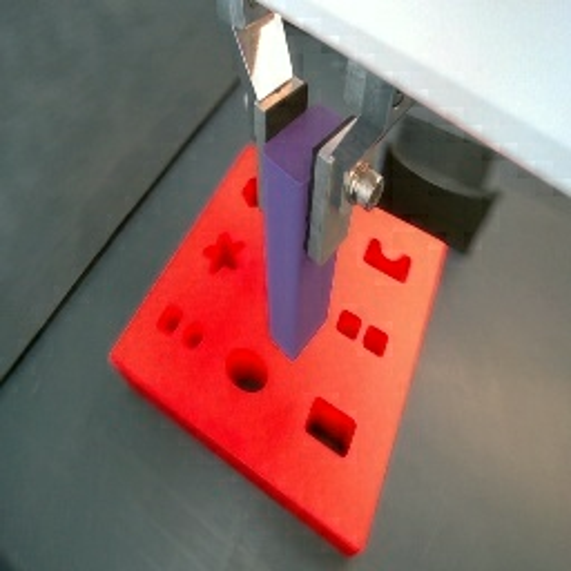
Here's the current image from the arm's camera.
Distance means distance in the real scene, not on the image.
The Euclidean distance from the point at x=469, y=494 to the point at x=315, y=320 measures 20.9 centimeters.
The scene depth at the point at x=279, y=250 is 14.9 centimeters.
The point at x=248, y=170 appears at a camera distance of 38.2 centimeters.
